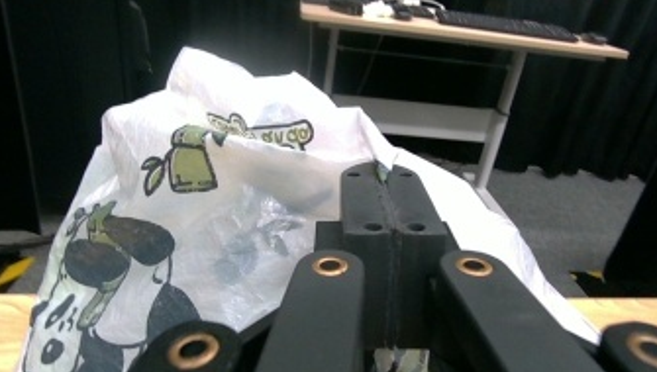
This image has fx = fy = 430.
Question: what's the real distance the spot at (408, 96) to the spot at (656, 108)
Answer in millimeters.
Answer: ~1313 millimeters

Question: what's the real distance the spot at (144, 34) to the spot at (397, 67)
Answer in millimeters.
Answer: ~1013 millimeters

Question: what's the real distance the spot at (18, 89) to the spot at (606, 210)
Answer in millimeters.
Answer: ~2209 millimeters

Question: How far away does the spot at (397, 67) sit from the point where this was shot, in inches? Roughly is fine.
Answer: Close to 70 inches.

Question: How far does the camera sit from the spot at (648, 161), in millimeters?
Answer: I'd estimate 2217 millimeters.

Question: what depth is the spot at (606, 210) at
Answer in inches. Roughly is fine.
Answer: Looks like 75 inches.

